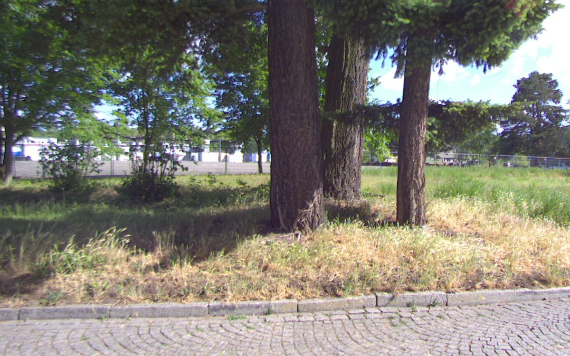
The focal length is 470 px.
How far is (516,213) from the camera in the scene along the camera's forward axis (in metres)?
10.5

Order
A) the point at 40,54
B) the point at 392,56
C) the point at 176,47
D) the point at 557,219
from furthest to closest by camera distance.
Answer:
the point at 557,219, the point at 40,54, the point at 392,56, the point at 176,47

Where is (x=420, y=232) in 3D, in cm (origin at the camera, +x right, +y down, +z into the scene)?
(186, 71, 639)

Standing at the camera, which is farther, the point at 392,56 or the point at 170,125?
the point at 170,125

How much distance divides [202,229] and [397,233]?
2746 mm

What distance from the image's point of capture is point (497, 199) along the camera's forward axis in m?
11.7

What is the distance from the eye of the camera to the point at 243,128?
454 inches

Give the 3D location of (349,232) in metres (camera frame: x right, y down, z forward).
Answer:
(0.90, 0.72, 6.52)

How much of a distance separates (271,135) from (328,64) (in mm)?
3878

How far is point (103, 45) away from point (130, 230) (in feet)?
9.20

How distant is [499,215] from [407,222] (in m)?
2.66

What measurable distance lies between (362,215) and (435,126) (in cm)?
190

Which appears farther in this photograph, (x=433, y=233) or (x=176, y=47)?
(x=433, y=233)

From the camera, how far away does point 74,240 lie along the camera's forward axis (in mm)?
6349

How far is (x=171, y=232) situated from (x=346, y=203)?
133 inches

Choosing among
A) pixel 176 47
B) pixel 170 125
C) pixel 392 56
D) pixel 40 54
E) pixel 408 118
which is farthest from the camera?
pixel 170 125

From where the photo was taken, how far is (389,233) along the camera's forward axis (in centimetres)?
690

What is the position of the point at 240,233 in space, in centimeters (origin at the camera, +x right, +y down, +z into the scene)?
(-60, 73, 650)

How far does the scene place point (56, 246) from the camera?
19.7 ft

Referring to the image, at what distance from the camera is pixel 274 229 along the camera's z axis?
6.75 m

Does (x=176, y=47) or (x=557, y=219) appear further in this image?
(x=557, y=219)

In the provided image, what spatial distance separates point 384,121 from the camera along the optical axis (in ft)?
28.1

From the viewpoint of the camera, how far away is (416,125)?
7.28 metres
